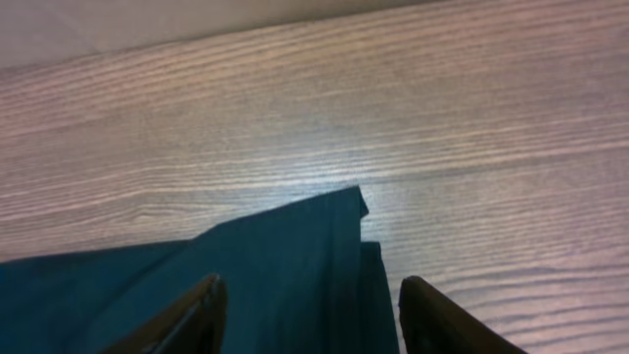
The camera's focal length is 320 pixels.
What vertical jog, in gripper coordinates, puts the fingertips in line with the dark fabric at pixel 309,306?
Go 12.1 cm down.
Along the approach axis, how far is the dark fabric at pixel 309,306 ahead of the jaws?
Something like 10.8 cm.
